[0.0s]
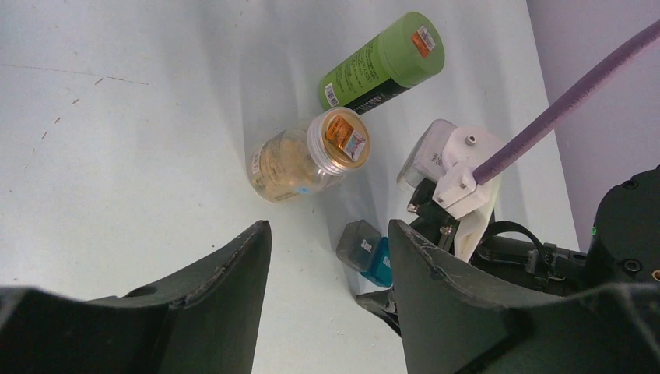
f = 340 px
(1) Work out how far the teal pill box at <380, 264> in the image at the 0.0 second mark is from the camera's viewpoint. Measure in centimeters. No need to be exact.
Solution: 29 cm
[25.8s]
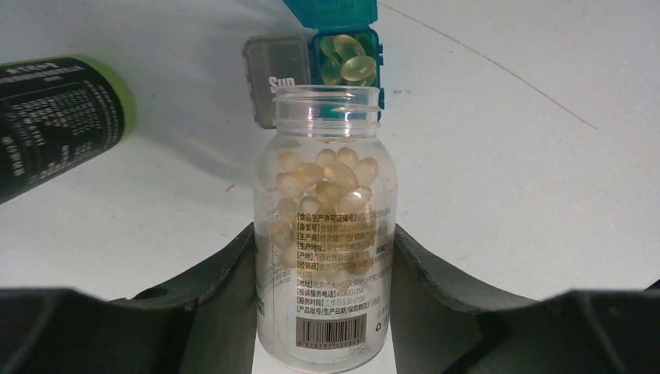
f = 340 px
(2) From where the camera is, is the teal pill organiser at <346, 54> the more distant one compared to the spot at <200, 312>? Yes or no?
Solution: yes
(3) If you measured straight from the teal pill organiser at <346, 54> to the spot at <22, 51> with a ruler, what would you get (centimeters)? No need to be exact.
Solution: 17 cm
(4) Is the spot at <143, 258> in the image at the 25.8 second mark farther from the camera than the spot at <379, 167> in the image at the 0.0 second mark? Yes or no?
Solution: no
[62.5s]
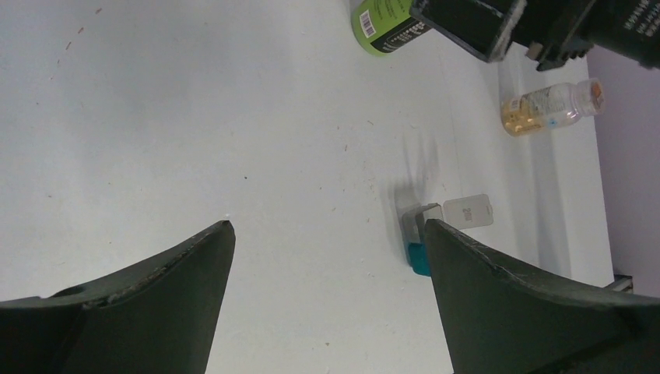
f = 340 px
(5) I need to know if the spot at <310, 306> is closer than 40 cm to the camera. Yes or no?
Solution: yes
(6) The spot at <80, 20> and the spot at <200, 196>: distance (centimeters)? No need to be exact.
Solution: 11 cm
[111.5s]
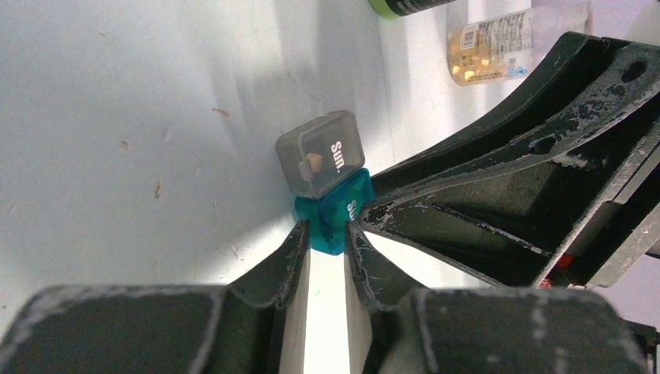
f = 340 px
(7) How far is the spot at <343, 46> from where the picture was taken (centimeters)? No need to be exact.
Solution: 18 cm
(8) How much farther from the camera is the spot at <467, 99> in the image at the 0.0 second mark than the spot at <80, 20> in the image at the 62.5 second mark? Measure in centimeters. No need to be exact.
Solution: 30 cm
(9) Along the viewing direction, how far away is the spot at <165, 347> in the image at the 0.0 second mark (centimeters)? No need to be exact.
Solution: 6 cm
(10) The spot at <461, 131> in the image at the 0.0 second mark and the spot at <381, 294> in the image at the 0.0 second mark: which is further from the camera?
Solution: the spot at <381, 294> in the image at the 0.0 second mark
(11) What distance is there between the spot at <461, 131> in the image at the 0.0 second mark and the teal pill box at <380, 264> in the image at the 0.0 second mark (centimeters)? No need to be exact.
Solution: 15 cm
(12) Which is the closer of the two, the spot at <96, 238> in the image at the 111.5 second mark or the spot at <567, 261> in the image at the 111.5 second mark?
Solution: the spot at <96, 238> in the image at the 111.5 second mark
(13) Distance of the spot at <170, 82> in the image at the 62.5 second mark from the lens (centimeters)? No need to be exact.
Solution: 20 cm
